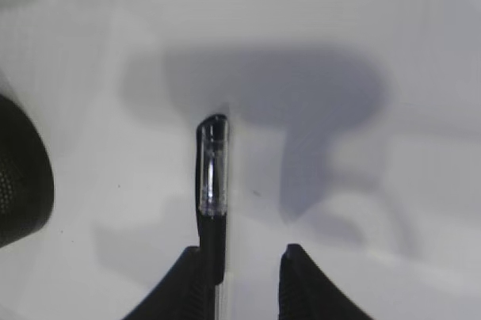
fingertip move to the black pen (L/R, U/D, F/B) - left by 9mm, then up by 17mm, then forward by 30mm
